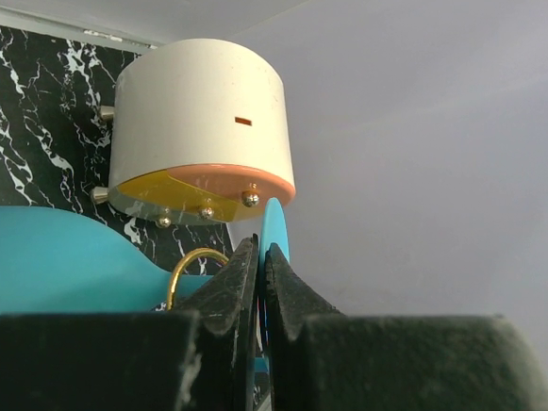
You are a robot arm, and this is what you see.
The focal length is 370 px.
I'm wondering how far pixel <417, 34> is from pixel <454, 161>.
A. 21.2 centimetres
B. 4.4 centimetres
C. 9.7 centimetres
A
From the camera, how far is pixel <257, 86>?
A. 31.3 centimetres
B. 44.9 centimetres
B
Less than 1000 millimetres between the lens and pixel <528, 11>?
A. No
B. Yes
B
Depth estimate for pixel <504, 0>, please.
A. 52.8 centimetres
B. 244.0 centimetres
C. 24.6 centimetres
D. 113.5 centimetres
A
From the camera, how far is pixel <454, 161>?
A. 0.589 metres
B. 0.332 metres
A
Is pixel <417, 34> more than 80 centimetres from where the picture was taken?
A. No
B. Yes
A
